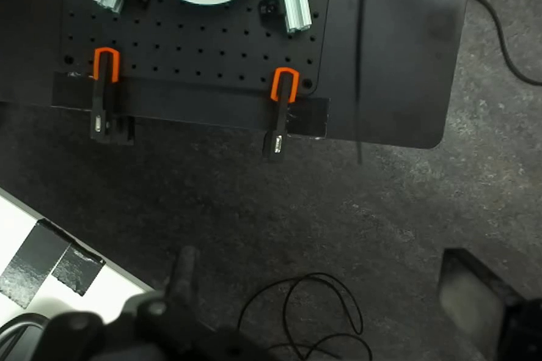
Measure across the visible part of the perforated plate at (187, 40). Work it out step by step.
Real size ≈ 30.2 cm
Edge pixels: (62, 20), (322, 40)
Apparent size = √((322 − 62)² + (40 − 20)²) = 261 px
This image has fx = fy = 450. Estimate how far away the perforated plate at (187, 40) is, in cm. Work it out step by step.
Depth = focal length × real size ÷ apparent size = 450 × 30.2 ÷ 261 = 52.1 cm
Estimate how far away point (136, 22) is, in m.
0.52
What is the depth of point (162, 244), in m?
1.37
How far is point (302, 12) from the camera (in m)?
0.49
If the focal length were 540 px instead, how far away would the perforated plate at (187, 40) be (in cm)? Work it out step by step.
Depth = focal length × real size ÷ apparent size = 540 × 30.2 ÷ 261 = 62.5 cm
